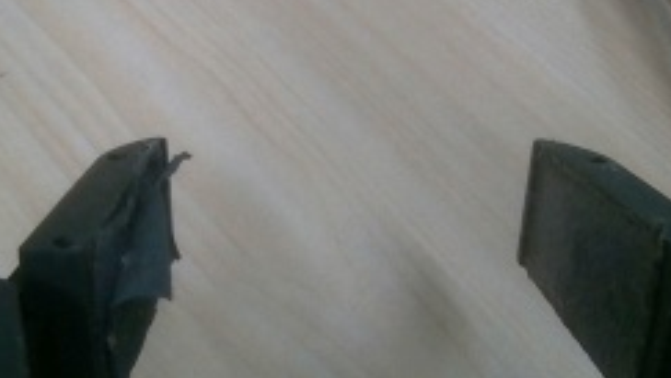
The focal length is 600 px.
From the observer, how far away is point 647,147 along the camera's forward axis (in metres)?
0.154

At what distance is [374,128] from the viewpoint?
0.461ft

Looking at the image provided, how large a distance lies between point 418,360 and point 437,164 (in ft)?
0.143

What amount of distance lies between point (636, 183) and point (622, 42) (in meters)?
0.098

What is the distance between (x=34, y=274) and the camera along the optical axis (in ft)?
0.209

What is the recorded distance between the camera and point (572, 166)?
0.296ft

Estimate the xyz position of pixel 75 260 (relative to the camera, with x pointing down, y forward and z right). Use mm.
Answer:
(8, 64, -28)

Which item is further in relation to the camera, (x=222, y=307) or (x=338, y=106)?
(x=338, y=106)

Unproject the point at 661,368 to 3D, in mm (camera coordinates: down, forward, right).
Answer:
(21, 75, 38)

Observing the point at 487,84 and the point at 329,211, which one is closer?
the point at 329,211

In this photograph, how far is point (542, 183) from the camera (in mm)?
99

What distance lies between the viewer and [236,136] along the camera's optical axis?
13.3cm

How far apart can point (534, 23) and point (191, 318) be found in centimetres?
11.6

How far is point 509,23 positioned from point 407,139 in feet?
0.157

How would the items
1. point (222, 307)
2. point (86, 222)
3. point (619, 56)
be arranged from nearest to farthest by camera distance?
point (86, 222) → point (222, 307) → point (619, 56)

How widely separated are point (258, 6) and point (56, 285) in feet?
0.332

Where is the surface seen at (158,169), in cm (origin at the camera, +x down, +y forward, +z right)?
(-0.3, 8.9, -2.7)

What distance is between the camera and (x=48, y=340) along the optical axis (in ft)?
0.217

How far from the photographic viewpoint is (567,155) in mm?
94

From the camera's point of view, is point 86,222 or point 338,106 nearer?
point 86,222

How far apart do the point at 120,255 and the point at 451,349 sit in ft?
0.250

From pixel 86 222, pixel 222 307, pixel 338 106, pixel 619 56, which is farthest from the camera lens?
pixel 619 56

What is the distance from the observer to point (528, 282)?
0.442ft
